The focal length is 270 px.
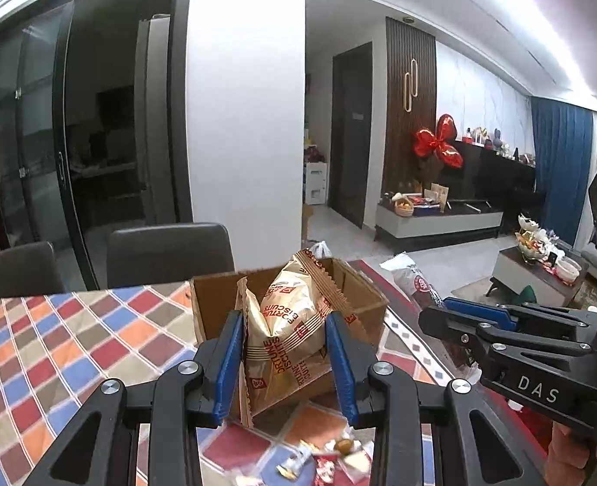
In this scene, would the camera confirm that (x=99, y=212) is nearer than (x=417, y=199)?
No

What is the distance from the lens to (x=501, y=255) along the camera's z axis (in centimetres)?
154.1

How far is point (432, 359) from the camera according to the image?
40.0cm

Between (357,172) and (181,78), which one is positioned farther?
(357,172)

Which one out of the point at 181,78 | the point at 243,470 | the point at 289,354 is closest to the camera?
the point at 289,354

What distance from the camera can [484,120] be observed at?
2.51 m

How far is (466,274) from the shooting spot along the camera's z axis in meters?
2.06

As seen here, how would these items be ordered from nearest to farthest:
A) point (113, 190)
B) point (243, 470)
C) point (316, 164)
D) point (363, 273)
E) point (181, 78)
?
point (243, 470)
point (363, 273)
point (181, 78)
point (113, 190)
point (316, 164)

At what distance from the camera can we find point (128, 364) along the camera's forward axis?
35.6 cm

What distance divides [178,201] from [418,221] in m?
1.97

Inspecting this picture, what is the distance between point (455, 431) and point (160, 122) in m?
1.49

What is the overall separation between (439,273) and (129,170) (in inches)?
134.85

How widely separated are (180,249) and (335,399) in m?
0.53

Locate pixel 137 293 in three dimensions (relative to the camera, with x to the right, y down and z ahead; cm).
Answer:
(-38.0, 11.8, 54.3)

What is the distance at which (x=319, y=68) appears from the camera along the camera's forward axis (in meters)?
3.18

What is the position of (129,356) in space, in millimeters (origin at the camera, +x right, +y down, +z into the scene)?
(-297, 200, 372)

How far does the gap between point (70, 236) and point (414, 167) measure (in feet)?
9.55

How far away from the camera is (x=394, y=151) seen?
233.1 cm

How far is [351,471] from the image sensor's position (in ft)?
0.74

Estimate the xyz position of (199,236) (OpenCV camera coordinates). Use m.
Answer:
(-0.259, -0.019, 0.670)

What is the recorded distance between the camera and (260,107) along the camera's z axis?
3.851ft

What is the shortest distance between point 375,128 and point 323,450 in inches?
104.35
